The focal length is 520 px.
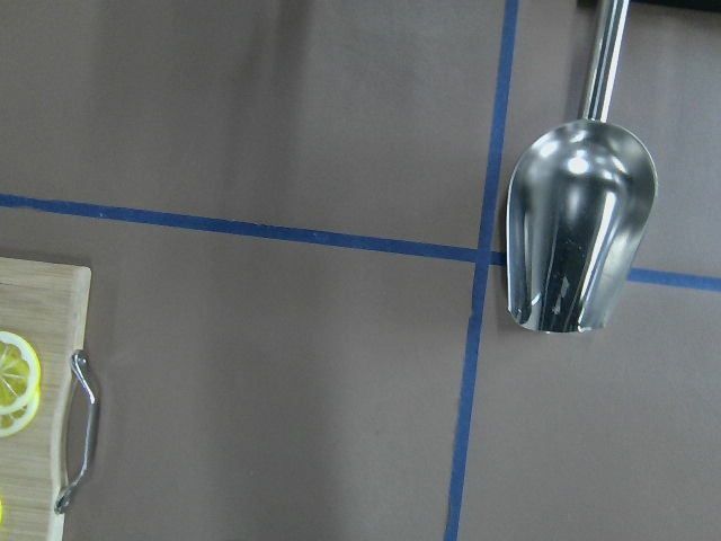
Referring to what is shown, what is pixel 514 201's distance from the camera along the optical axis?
14.02 inches

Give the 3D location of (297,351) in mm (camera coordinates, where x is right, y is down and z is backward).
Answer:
(-48, 61, -387)

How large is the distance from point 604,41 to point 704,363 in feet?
0.793

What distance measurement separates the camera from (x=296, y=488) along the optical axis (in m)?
0.386

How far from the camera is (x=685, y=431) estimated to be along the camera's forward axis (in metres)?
0.382

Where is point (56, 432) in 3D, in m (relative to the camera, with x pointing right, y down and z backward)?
(-0.220, 0.118, -0.375)

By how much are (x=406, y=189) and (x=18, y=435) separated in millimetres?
332

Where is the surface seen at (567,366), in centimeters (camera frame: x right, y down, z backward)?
(15.1, 7.2, -38.4)

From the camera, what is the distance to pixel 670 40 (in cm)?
38.6

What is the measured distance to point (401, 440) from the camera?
1.263 feet

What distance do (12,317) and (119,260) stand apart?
83 mm

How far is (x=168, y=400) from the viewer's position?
0.388m

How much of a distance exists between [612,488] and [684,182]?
232mm

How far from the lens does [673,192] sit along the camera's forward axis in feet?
1.262

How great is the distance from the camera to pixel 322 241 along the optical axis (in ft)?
1.275

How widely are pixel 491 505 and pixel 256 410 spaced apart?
0.614ft

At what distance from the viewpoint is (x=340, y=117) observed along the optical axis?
39.0 cm

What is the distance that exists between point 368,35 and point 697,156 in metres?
0.260
